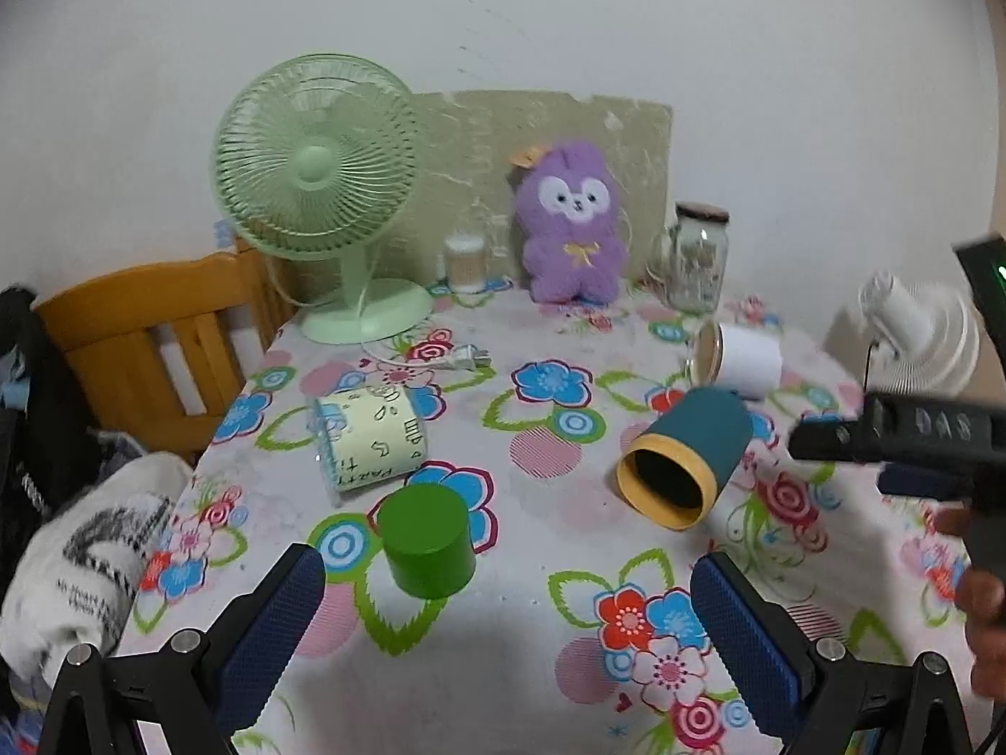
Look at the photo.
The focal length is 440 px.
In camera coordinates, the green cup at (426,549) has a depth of 8.3 in.
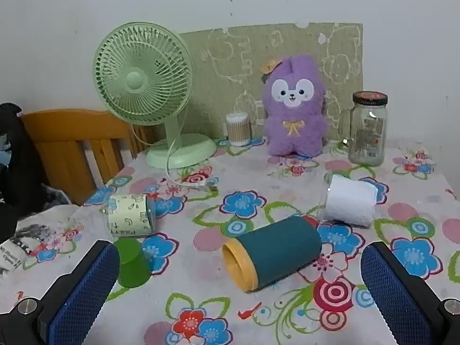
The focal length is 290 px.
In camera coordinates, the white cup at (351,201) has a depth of 14.8 in.
